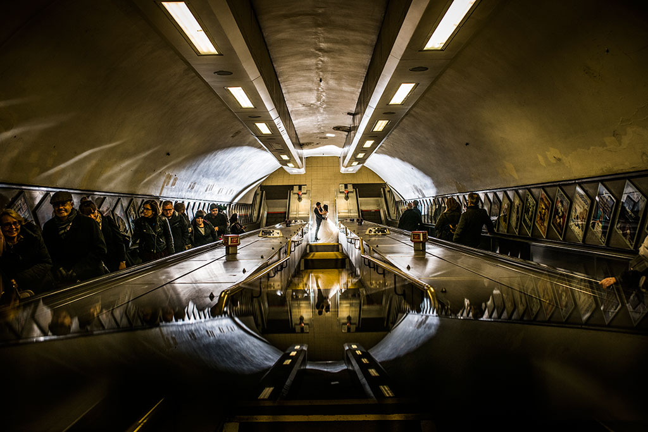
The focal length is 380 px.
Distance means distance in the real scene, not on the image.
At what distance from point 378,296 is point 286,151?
828 cm

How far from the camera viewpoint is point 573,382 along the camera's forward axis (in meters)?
1.63

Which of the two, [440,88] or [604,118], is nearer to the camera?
[604,118]

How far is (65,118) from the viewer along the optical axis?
4656 millimetres

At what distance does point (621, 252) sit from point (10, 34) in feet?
22.6

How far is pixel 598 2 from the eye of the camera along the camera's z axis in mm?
3189

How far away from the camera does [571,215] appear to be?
6.05 m

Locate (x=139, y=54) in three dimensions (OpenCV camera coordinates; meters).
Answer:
(-2.17, -1.91, 4.51)

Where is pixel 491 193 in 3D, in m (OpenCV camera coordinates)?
(3.96, -0.52, 9.06)

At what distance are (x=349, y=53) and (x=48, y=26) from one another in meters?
4.14

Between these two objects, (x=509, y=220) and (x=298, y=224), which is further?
(x=298, y=224)

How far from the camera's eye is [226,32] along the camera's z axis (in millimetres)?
3939

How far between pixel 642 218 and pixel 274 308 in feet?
14.5

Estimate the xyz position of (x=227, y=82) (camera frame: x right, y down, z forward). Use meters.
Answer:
(-1.39, -1.92, 5.51)

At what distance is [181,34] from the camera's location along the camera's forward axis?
3945mm

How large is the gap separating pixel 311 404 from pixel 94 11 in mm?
3839

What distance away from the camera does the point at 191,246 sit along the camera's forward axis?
906cm

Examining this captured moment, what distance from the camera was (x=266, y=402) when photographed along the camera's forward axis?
1.56 metres

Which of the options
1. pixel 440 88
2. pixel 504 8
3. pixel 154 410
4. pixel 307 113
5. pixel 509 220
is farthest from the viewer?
pixel 307 113

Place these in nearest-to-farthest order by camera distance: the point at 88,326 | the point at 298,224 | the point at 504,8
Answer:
the point at 88,326
the point at 504,8
the point at 298,224

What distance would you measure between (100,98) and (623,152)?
637cm

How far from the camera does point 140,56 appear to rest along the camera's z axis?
4562 mm
